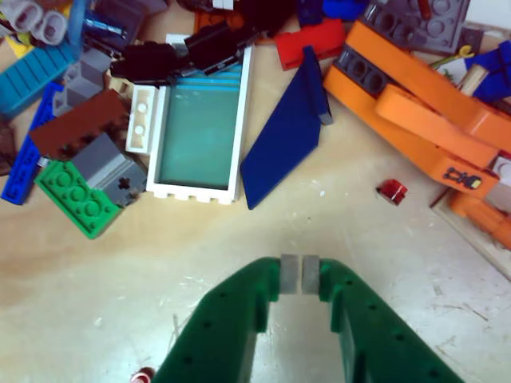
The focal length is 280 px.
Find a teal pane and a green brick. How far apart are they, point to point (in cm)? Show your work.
Teal pane: pixel (200, 127), depth ≈ 11.7 cm
Green brick: pixel (85, 205), depth ≈ 11.8 cm
Gap in the image plane ≈ 5.8 cm
Depth gap = 11.8 - 11.7 = 0.1 cm
Straight-line distance = √(gap in the image plane² + depth gap²) = √(5.8² + 0.1²) = 5.8 cm
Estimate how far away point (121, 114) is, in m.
0.111
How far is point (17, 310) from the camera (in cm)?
12.2
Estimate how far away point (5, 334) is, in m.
0.122
